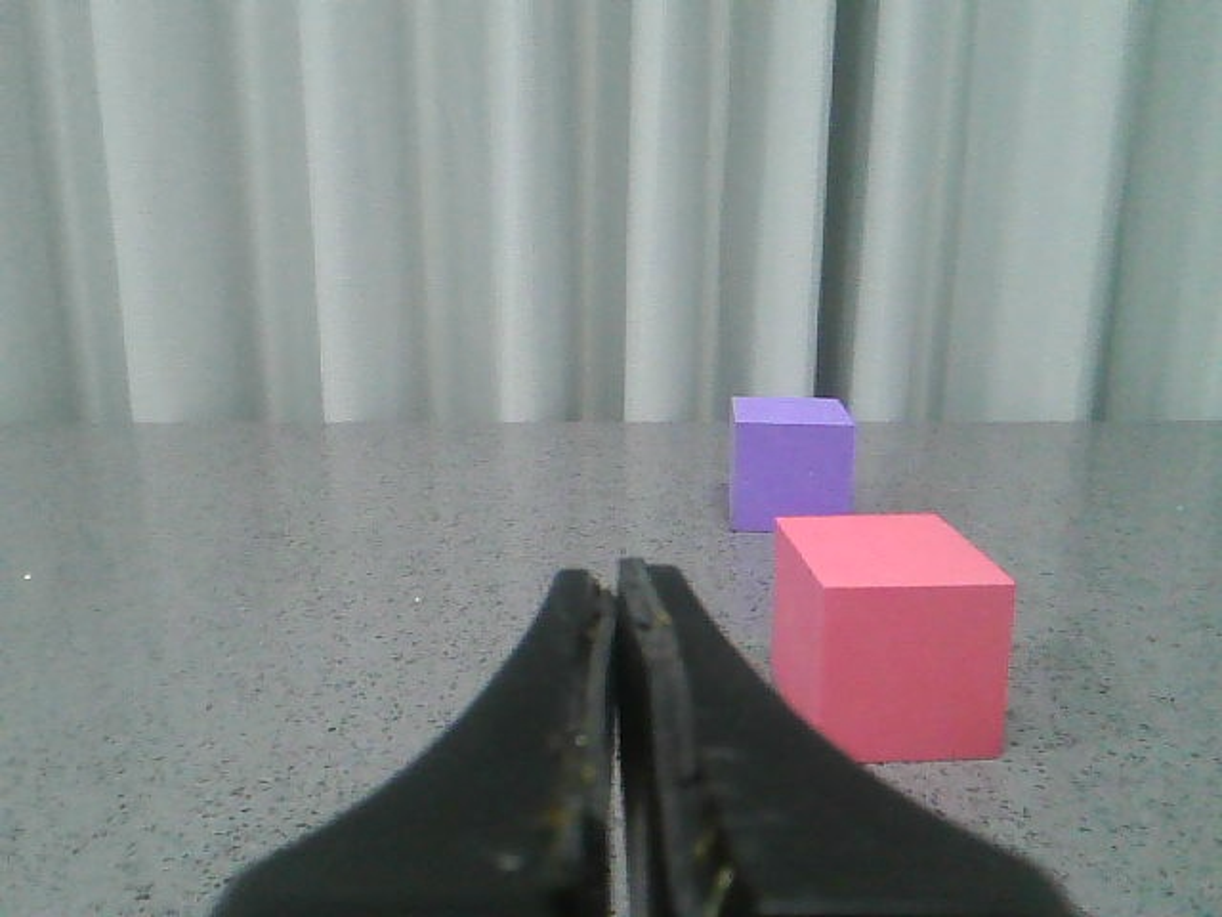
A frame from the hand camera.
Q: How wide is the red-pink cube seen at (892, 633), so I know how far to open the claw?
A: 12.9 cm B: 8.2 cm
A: B
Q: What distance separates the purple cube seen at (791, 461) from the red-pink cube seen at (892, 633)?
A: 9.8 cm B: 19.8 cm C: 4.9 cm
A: B
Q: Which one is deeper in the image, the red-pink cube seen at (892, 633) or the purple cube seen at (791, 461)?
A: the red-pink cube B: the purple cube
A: B
